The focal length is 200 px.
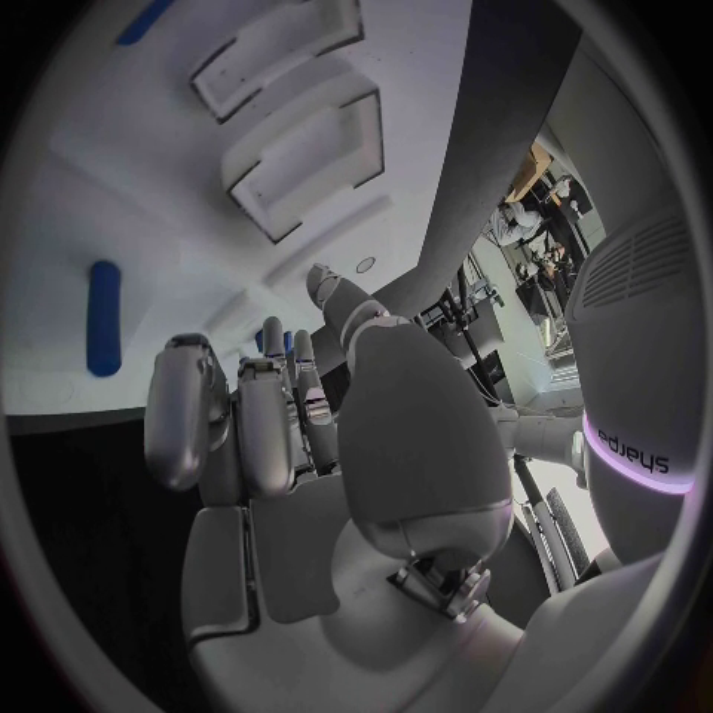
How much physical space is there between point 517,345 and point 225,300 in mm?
3900

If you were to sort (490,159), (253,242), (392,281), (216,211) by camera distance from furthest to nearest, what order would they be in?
(392,281) > (490,159) > (253,242) > (216,211)

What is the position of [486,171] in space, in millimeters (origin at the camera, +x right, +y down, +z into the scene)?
(145, -159, 150)

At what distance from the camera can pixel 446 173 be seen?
0.454 ft

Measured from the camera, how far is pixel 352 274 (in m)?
0.199

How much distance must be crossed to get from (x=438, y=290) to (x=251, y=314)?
53.8 cm

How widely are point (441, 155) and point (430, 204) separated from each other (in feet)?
0.169

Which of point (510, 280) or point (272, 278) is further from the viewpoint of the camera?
point (510, 280)

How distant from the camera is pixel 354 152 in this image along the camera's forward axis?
72 mm

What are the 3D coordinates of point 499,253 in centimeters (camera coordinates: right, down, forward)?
(240.9, -133.7, 254.9)

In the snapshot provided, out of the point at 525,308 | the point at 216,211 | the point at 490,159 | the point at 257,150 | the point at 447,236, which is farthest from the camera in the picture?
the point at 525,308

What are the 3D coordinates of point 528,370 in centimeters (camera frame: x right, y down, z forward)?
(304.8, 20.4, 264.0)

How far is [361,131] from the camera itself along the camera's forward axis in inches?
2.47

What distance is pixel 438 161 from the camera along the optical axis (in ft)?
0.377

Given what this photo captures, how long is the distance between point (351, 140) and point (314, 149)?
0.016m

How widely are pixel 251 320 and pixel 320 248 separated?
8.3cm

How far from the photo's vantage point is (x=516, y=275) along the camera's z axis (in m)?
2.485

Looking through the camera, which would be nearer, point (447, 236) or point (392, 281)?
point (447, 236)

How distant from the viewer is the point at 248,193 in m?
0.069

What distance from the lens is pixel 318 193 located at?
0.087 metres

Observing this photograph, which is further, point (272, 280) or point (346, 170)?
point (272, 280)

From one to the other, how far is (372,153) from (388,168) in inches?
1.64

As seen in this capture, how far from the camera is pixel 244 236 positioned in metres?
0.101
